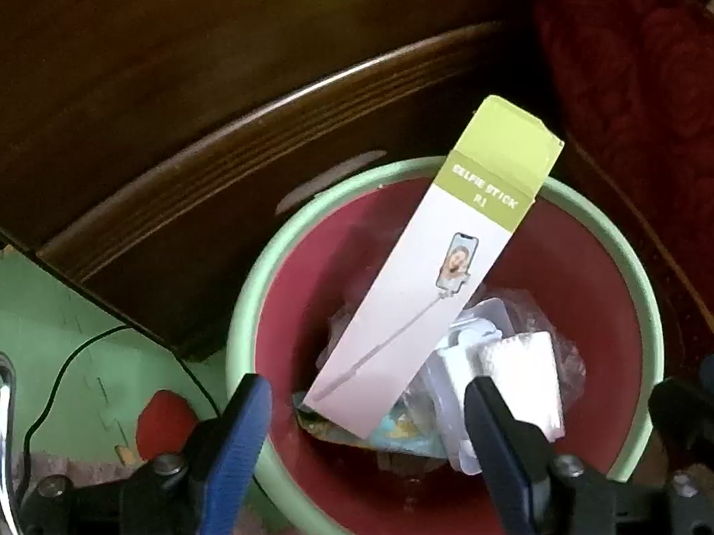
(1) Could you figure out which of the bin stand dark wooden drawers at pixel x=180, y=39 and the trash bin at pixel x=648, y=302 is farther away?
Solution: Probably the trash bin.
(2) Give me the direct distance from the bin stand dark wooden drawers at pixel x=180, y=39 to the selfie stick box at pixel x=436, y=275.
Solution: Around 17.4 cm, point to point.
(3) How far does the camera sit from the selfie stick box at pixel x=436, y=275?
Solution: I'd say 22.4 cm.
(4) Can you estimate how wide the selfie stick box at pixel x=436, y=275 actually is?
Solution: Best guess: 5.2 cm.
